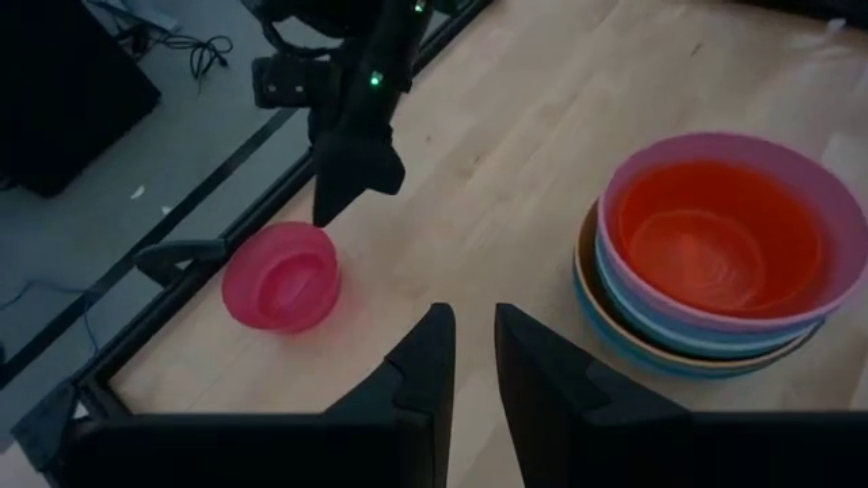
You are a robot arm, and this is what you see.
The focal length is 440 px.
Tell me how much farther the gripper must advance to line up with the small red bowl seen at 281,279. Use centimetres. ~34.0 cm
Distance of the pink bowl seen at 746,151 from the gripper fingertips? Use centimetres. ~30.3 cm
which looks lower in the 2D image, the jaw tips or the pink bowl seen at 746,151 The jaw tips
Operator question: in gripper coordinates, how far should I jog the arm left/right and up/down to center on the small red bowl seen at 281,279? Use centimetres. Left 18.1 cm, down 14.0 cm
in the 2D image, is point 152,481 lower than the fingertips Yes
